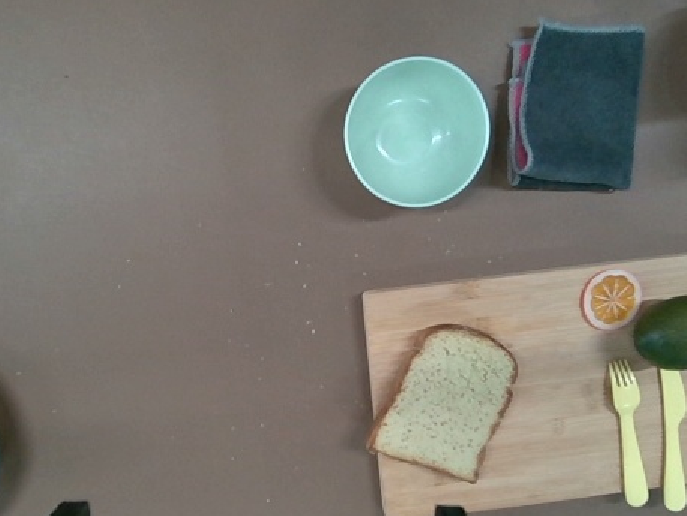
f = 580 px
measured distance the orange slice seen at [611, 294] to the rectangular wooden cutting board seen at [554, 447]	0.16 m.
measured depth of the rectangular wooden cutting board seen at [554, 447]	0.58 m.
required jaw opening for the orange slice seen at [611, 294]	0.06 m.
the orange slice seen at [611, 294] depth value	0.55 m.
